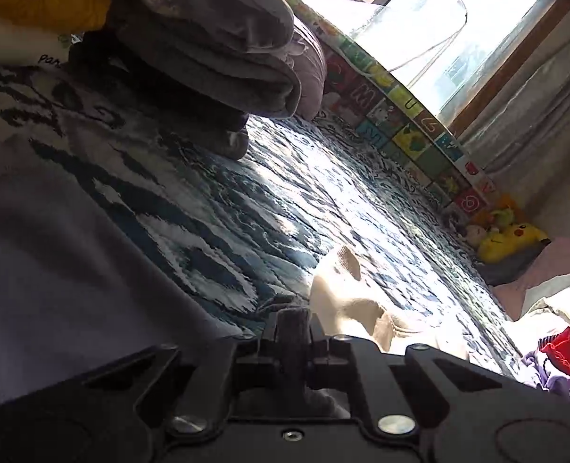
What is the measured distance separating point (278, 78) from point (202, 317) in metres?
0.276

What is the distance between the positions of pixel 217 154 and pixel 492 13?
1.944m

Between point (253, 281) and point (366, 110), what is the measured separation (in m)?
1.594

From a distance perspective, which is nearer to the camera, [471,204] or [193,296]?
[193,296]

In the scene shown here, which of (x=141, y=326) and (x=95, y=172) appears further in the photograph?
(x=95, y=172)

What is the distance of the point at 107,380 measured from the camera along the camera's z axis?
0.226 feet

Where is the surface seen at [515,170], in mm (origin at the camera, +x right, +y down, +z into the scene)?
(1298, -354, 1659)

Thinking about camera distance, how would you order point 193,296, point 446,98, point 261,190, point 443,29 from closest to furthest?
point 193,296
point 261,190
point 443,29
point 446,98

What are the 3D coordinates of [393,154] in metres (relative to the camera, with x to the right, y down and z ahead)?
(0.561, -0.403, 1.742)

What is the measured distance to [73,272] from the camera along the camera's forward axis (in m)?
0.146

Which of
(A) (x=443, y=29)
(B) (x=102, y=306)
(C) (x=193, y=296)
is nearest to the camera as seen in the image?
(B) (x=102, y=306)

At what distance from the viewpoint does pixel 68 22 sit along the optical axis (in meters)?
0.233

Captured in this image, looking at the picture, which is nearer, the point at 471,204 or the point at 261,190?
the point at 261,190

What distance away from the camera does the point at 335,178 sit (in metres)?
0.796

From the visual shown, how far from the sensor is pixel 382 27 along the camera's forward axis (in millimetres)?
1490

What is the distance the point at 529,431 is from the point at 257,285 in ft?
0.718

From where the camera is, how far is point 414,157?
1.729m

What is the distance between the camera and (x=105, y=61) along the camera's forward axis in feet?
0.985

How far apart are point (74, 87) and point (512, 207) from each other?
7.008ft

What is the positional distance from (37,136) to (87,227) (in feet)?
0.278

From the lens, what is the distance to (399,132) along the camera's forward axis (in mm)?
1680

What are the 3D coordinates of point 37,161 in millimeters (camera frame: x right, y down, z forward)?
(-151, -43, 172)

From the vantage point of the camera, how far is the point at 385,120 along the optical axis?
1.660 meters
